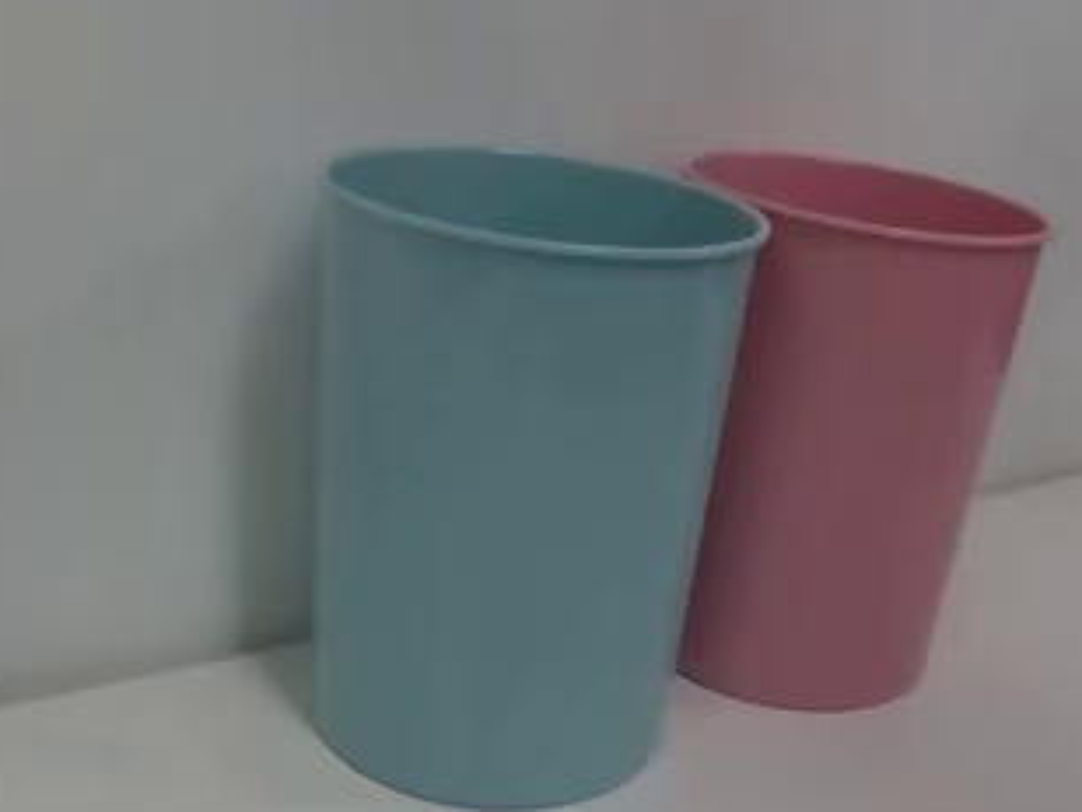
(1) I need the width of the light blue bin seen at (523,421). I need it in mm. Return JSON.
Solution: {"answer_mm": 138}
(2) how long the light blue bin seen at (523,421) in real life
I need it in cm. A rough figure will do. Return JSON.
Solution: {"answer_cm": 27}
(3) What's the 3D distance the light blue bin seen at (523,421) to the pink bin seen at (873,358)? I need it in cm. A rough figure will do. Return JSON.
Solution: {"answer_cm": 17}
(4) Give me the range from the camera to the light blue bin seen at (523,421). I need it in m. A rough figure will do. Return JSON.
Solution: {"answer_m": 0.46}
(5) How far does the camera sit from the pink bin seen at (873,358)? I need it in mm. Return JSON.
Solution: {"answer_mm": 553}
